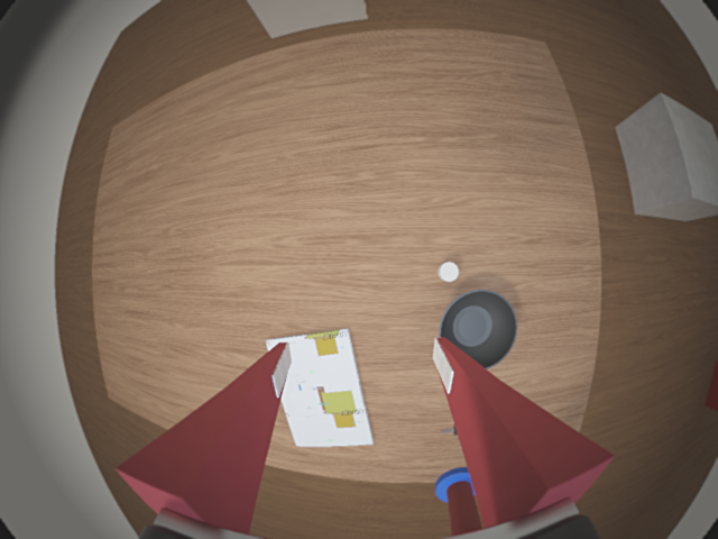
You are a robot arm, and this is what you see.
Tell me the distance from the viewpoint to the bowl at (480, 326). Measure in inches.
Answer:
15.4 inches
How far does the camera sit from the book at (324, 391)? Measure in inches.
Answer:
16.7 inches
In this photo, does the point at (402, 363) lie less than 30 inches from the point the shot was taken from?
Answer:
Yes
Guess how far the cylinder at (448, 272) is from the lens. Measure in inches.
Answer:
14.9 inches
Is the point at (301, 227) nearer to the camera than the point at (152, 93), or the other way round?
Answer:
The point at (301, 227)
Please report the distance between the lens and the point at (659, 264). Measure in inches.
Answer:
37.7 inches
